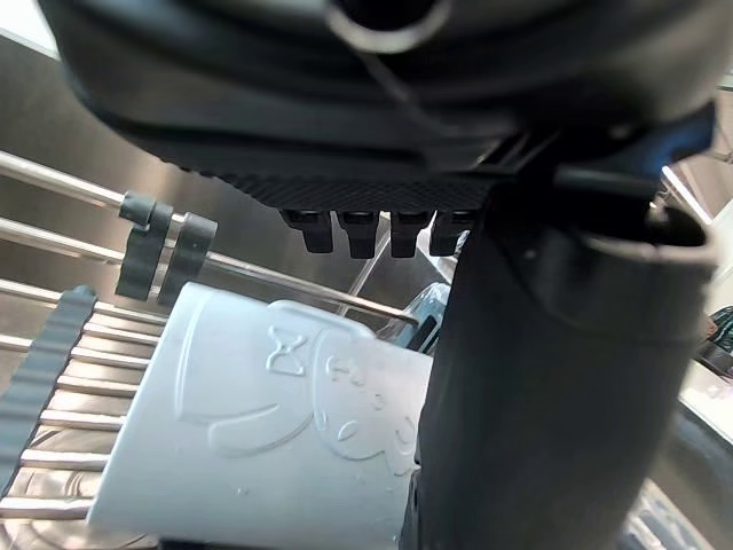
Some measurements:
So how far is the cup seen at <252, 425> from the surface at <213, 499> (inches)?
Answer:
I get 0.7 in.
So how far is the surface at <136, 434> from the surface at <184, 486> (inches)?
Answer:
I get 0.7 in.
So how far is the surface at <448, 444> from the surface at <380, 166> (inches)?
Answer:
I get 2.1 in.
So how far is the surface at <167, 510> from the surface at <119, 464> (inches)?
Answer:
I get 0.6 in.
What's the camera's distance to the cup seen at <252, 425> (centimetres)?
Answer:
Estimated at 9.8 cm.
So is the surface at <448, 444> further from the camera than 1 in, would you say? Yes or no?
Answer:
yes
